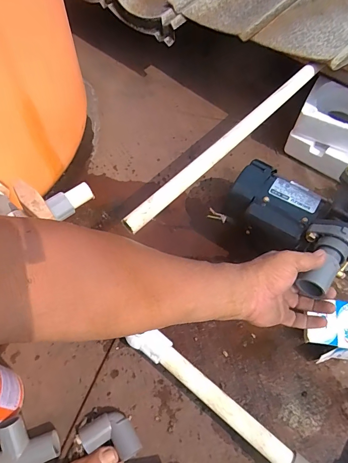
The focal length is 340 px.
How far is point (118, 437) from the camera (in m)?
0.460
